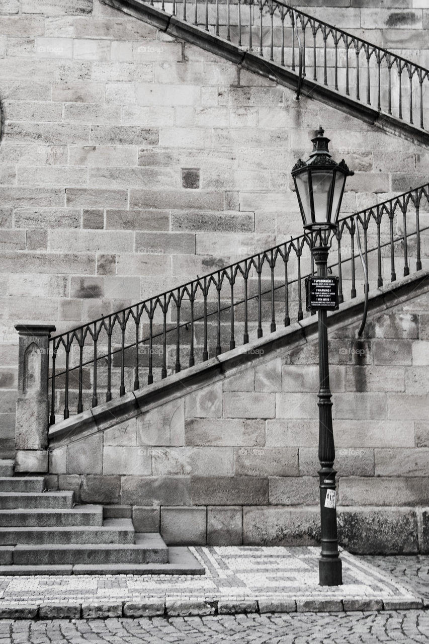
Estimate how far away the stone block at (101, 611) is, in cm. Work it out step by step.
Endpoints: (81, 610), (122, 610)
Actual size ≈ 33.8 cm
Size in pixels = 122 − 81 = 41 px
Focal length ≈ 770 px
Distance from the camera = focal length × actual size / size in pixels = 770 × 33.8 / 41 = 634.8 cm
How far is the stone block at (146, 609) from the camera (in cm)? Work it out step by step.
Endpoints: (122, 610), (164, 606)
Actual size ≈ 35.5 cm
Size in pixels = √((164 − 122)² + (610 − 606)²) = 42 px
Distance from the camera = focal length × actual size / size in pixels = 770 × 35.5 / 42 = 650.8 cm
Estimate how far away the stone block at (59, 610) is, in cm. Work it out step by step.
Endpoints: (38, 611), (81, 611)
Actual size ≈ 34.9 cm
Size in pixels = 81 − 38 = 43 px
Distance from the camera = focal length × actual size / size in pixels = 770 × 34.9 / 43 = 625.0 cm
